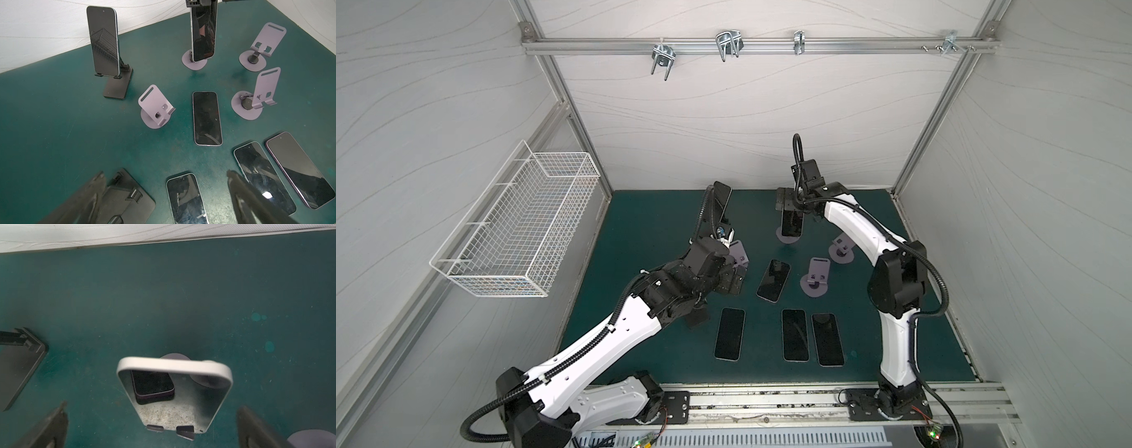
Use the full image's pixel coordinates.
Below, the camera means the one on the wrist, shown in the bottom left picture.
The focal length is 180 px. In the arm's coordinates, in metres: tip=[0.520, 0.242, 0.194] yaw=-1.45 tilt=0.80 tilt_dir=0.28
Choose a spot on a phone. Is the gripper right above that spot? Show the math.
Phone: at (190, 404)
Where the gripper would land: (158, 404)
Gap right in the picture ≈ 0.024 m
Gap up in the picture ≈ 0.000 m
Picture right, in the arm's axes = (cos(yaw), sin(yaw)) = (cos(-1.45), sin(-1.45)) = (0.121, -0.993)
Picture up, in the arm's axes = (-sin(yaw), cos(yaw)) = (0.993, 0.121)
Move = gap right × picture right + gap up × picture up = 0.024 × (0.121, -0.993) + 0.000 × (0.993, 0.121) = (0.003, -0.024) m
New position = tip + move = (0.520, 0.242) + (0.003, -0.024) = (0.523, 0.218) m
Distance to move = √(0.003² + (-0.024)²) = 0.024 m
Lined up (within 0.02 m)? 0.024 ≥ 0.02, so no
